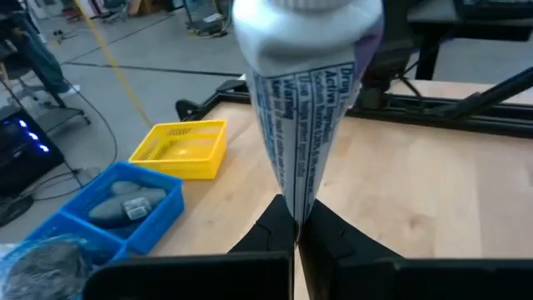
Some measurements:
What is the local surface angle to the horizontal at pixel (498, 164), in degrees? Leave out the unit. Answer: 0
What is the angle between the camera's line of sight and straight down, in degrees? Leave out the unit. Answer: 51
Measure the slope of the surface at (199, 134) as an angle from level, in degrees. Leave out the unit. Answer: 70
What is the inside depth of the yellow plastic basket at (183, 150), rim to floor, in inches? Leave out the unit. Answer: 2.1
